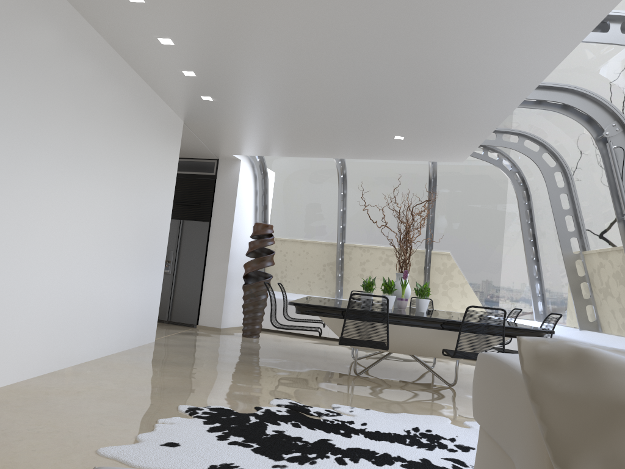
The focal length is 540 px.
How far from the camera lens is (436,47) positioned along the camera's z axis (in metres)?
4.27

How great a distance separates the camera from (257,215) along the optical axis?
32.5 ft

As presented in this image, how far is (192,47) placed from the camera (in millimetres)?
4766

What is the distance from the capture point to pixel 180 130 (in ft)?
23.4

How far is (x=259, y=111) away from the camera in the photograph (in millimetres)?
6401

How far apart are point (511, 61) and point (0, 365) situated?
4.48 meters

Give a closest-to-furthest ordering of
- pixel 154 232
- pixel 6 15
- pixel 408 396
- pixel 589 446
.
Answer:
1. pixel 589 446
2. pixel 6 15
3. pixel 408 396
4. pixel 154 232

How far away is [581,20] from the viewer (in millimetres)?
3644

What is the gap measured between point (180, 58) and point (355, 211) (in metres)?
5.15

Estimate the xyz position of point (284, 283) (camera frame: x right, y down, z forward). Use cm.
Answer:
(-54, 92, 1021)

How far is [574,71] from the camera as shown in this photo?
523 cm

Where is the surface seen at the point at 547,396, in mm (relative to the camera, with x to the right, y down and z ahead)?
(297, 204, 683)

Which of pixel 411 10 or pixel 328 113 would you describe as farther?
pixel 328 113

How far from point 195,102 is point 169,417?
12.9ft

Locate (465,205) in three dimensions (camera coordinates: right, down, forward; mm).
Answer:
(2547, -483, 9018)

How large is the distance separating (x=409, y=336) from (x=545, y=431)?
16.0 ft

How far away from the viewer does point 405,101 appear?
5533 millimetres

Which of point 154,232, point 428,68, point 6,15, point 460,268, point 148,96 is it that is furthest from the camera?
point 460,268

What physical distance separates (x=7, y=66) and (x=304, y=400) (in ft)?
10.7

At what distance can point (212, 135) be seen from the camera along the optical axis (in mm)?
7788

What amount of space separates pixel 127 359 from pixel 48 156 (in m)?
2.29

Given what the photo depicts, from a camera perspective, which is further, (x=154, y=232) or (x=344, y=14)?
(x=154, y=232)

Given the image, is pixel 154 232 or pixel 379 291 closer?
pixel 154 232
